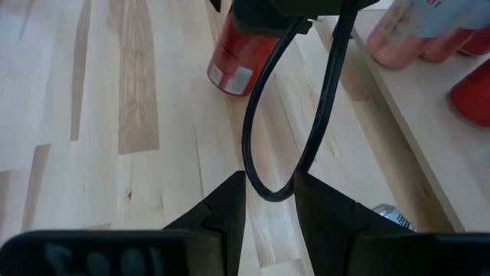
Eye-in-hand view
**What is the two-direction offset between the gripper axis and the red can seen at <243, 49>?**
The sideways and vertical offset from the gripper's axis to the red can seen at <243, 49> is 1.5 cm left and 5.3 cm up.

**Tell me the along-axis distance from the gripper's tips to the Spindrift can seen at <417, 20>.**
Still 19.7 cm.

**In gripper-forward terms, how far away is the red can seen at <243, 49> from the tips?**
That'd be 16.2 cm.

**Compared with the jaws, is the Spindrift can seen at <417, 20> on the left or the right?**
Pretty sure it's right.

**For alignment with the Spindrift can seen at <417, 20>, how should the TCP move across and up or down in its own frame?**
Move the gripper 17.1 cm right and 8.2 cm up.

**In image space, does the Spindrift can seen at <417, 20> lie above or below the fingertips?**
In the photo, the Spindrift can seen at <417, 20> is above the fingertips.

